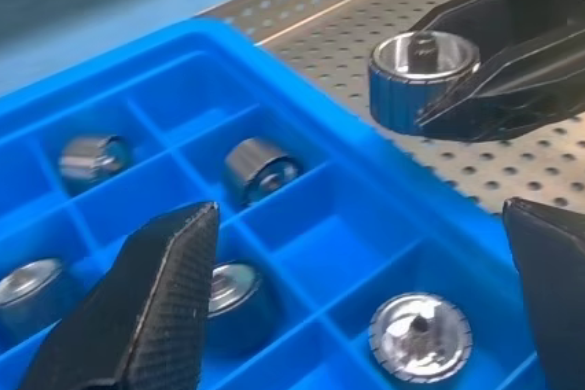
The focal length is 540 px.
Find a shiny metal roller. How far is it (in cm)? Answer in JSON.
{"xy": [415, 66], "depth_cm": 16.7}
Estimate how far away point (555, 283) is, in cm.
8.4
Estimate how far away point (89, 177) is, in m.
0.253
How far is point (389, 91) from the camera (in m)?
0.167
